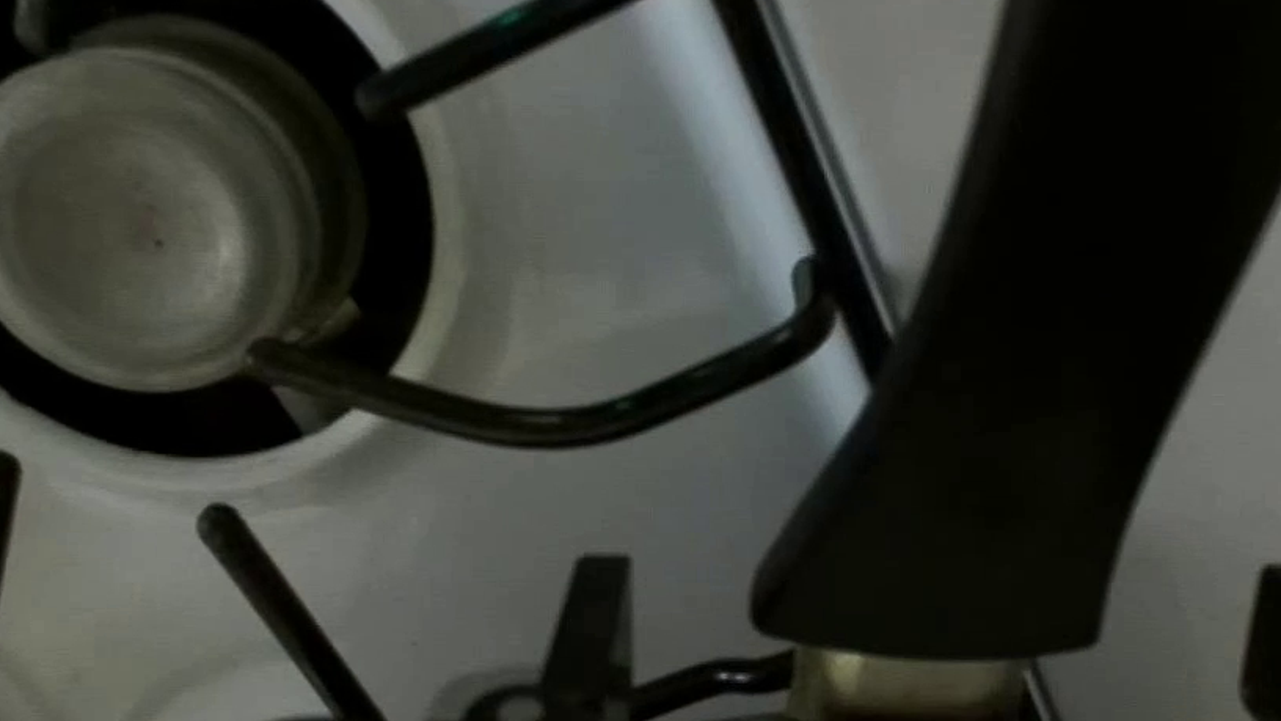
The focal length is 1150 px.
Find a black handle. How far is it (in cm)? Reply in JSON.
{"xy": [1069, 329], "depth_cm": 12.2}
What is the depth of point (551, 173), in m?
0.221
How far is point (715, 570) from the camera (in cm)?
26.0
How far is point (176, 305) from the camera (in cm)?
21.1
